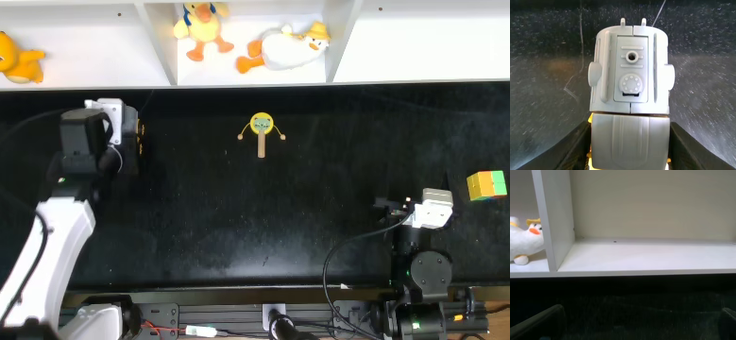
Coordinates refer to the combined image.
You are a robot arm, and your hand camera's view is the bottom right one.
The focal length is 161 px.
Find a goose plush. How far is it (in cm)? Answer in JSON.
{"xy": [510, 243], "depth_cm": 28.0}
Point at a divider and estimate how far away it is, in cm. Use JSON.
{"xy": [552, 219], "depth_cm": 27.3}
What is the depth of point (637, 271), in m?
0.32
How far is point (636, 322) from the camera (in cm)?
31.9
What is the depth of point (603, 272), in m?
0.31
